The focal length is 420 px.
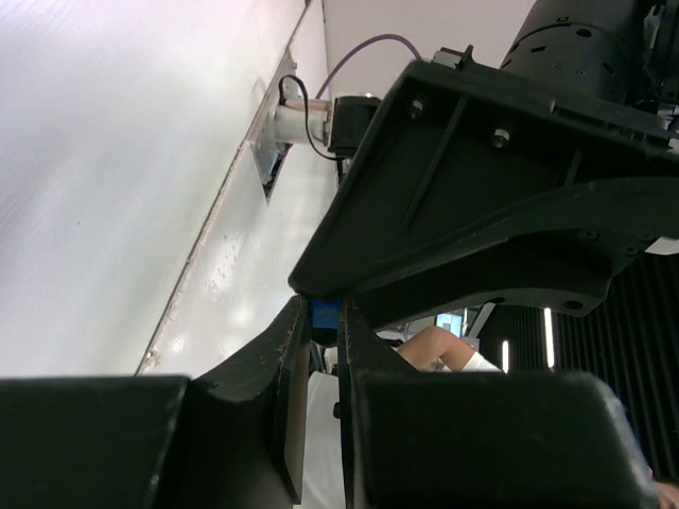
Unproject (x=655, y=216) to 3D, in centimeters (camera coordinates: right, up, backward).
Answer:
(9.4, 1.2, -12.4)

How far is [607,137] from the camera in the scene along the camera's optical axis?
0.122m

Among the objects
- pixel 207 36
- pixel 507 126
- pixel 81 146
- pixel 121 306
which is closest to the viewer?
pixel 507 126

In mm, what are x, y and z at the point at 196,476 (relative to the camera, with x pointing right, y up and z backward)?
(-16, -24, -44)

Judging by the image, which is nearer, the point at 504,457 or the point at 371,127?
the point at 504,457

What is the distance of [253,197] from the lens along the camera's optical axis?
567 millimetres

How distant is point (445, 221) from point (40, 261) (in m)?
0.247

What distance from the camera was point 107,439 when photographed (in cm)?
3.1

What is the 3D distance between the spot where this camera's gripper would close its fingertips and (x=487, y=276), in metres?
0.072

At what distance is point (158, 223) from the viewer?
14.36 inches

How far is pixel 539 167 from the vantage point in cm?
13.4

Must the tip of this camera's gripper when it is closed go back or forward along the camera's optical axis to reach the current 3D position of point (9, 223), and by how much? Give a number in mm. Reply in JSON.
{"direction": "forward", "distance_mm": 77}

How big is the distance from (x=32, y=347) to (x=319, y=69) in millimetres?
717

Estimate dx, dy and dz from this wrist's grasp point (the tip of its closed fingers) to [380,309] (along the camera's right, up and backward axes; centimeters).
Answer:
(2.1, -0.3, -1.7)

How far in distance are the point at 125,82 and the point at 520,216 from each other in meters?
0.298

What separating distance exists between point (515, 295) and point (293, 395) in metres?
0.119

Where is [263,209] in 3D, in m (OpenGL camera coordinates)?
(-0.118, 0.068, -0.617)

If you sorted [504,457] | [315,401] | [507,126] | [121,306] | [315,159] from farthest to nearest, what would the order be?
1. [315,401]
2. [315,159]
3. [121,306]
4. [507,126]
5. [504,457]

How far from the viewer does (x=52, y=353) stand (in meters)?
0.268

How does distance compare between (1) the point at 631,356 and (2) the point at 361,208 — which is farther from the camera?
(1) the point at 631,356

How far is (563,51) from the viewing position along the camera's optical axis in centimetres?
16.4

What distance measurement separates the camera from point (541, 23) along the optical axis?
18.1cm

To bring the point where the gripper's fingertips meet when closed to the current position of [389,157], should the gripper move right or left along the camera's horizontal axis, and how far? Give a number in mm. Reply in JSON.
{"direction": "right", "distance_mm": 22}

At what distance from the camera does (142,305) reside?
1.176 feet

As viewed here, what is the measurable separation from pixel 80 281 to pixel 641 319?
3507 millimetres

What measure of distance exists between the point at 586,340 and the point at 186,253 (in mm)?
3778
